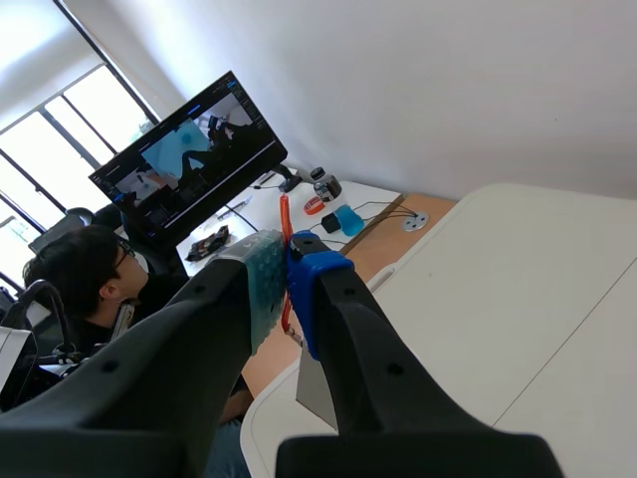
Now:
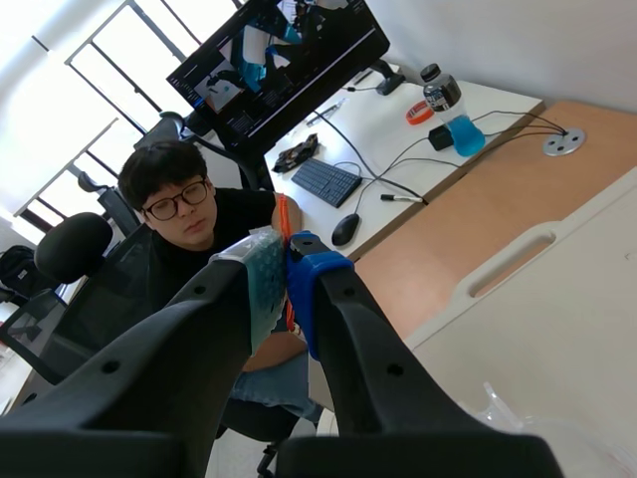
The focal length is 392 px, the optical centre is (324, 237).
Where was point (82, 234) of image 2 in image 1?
out of view
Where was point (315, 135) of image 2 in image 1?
[226, 227]
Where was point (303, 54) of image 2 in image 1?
[215, 159]
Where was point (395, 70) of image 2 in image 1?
[294, 172]
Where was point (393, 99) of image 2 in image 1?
[293, 195]
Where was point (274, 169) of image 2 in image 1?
[187, 258]
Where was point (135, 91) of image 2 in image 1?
[36, 190]
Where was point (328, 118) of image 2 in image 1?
[238, 211]
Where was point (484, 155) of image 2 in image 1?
[363, 234]
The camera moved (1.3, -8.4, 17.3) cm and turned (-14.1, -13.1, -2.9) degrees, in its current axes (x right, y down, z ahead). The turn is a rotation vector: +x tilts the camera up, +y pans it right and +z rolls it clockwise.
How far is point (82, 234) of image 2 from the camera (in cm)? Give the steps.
Match in image 1: out of view, so can't triangulate
Depth by eye ≈ 127.0 cm
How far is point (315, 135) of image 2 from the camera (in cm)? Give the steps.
Match in image 1: (226, 227)
Lens distortion: small
Without the rotation = (226, 227) rotated by (14.1, 13.1, 2.9) degrees = (319, 126)
Parallax in y = 126 − 135 = -9 px, too small to triangulate
Depth by eye ≈ 155.8 cm
